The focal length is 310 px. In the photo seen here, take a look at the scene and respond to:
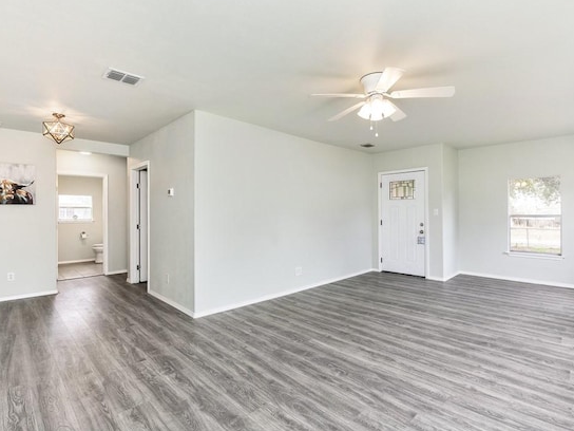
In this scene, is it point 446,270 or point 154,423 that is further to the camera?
point 446,270

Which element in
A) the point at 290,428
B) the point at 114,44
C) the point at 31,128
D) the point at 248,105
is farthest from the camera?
the point at 31,128

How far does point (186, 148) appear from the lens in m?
4.13

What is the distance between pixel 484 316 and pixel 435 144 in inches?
127

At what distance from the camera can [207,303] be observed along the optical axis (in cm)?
406

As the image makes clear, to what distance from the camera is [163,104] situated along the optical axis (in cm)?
369

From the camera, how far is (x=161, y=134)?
4.75 m

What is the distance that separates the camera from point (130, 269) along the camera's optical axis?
5.94 metres

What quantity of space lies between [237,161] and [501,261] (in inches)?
209

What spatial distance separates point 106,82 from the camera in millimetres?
3079

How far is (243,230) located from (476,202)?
4.76 m

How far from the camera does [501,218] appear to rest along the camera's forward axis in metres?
5.81

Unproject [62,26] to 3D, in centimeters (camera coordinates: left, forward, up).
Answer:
(154, 216, 130)

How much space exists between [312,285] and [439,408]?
3402mm

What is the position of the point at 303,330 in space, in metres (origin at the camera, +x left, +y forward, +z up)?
(-0.19, 3.54, -1.31)

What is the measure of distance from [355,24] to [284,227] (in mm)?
3316

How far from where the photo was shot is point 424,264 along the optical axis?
6.06m

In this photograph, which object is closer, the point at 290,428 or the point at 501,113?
the point at 290,428

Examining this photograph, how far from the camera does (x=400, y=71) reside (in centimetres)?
243

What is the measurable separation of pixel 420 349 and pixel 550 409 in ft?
3.46

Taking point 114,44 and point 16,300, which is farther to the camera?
point 16,300

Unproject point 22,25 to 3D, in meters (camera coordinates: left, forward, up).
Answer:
(1.80, 2.15, 1.29)

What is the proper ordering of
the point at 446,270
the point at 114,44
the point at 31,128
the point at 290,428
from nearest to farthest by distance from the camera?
1. the point at 290,428
2. the point at 114,44
3. the point at 31,128
4. the point at 446,270
